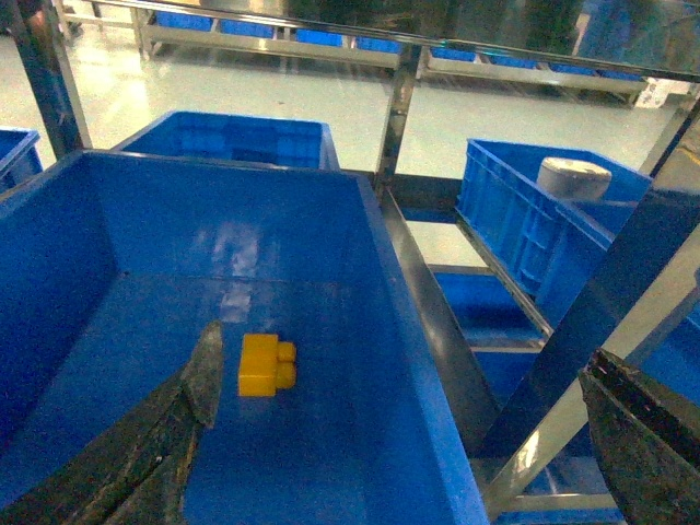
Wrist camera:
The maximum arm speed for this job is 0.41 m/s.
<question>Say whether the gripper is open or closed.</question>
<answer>Wide open.</answer>
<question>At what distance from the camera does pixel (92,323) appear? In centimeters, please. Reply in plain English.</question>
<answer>Pixel (92,323) has a depth from the camera of 51.8 centimeters.</answer>
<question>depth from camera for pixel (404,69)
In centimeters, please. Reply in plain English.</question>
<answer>Pixel (404,69) sits 84.8 centimeters from the camera.</answer>
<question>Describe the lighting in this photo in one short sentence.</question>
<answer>The scene is lit well enough to see clearly, with a bright floor in the background and darker areas inside the blue bin.</answer>
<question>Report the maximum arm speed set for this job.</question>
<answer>The maximum arm speed is 0.41 m/s.</answer>
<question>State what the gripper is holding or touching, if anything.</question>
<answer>The gripper isn't holding anything.</answer>
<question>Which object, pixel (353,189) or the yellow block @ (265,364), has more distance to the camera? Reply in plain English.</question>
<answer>Of pixel (353,189) and the yellow block @ (265,364), the one farther from the camera is pixel (353,189).</answer>
